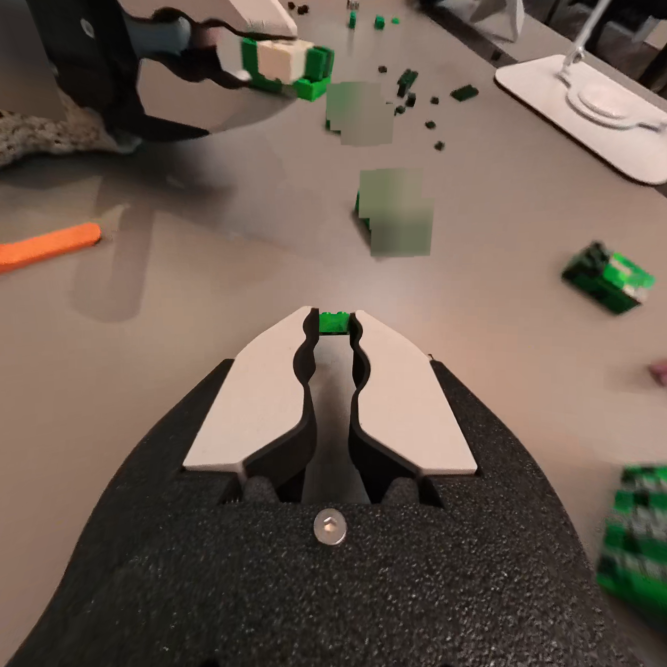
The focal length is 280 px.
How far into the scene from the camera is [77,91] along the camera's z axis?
163mm

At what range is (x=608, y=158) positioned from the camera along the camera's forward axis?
28.8 cm

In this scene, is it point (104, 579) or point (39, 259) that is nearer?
point (104, 579)

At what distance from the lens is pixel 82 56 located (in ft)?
0.49

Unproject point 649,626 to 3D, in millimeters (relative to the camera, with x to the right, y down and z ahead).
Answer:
(147, 136, 130)

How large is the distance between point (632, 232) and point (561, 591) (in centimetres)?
33.4

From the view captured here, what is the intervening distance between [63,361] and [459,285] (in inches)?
9.85

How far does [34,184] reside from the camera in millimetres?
202

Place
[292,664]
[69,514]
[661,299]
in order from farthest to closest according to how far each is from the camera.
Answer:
1. [661,299]
2. [69,514]
3. [292,664]

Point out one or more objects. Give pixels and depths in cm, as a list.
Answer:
- small green block (610, 281): 19.8 cm
- small green brick (334, 322): 14.4 cm
- larger green build (635, 530): 13.4 cm
- green-and-cream sub-assembly (288, 66): 12.3 cm

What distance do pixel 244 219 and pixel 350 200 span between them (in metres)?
0.09

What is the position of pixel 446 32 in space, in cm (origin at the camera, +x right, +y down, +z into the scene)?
(15.9, -42.1, 39.1)

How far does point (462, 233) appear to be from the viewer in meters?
0.23

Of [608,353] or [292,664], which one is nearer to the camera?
[292,664]

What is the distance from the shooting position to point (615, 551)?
5.32 inches

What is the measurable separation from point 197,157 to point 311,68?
0.475ft

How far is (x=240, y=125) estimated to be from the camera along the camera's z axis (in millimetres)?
157

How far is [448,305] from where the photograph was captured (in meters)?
0.20
